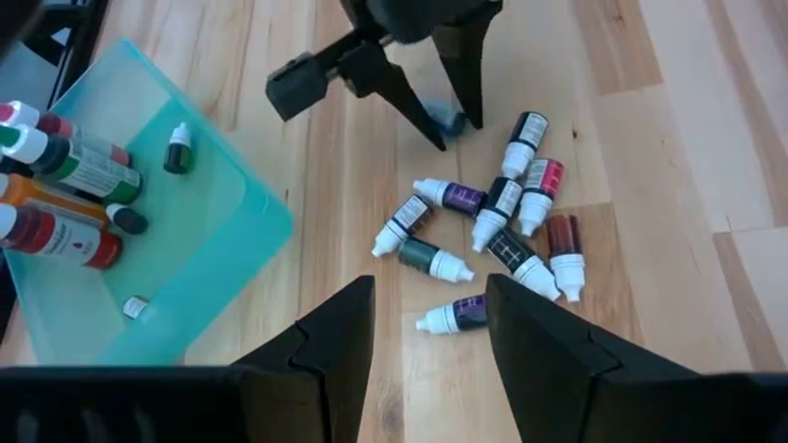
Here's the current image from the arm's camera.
If a scanner moves across this frame left to right, which of the small dark food coloring bottle @ column 505, row 192 or the small red bottle @ column 40, row 233 gets scanned earlier?

the small red bottle

For the small red bottle @ column 40, row 233 to come late in a sideways sweep across the picture, which side should the sweep start on, left or right?

right

